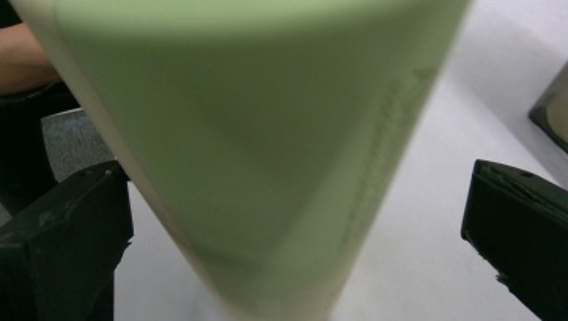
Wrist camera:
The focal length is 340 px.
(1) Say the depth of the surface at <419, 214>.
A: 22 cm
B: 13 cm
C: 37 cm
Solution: A
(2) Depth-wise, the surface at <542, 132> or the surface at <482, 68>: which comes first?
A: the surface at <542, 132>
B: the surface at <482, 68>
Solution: A
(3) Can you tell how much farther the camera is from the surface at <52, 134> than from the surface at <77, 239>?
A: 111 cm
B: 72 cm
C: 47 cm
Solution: A
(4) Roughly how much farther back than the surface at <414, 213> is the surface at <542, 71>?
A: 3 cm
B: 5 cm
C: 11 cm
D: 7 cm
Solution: D
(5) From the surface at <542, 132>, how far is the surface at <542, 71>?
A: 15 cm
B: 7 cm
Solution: B
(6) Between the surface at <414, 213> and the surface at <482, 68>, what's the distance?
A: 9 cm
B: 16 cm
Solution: B
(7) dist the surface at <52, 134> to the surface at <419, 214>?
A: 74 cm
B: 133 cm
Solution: B
